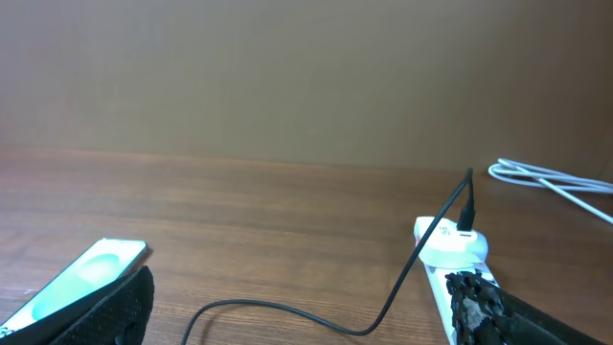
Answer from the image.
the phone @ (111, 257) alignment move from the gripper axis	8.9 inches to the left, 6.7 inches down.
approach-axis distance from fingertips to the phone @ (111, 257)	8.3 inches.
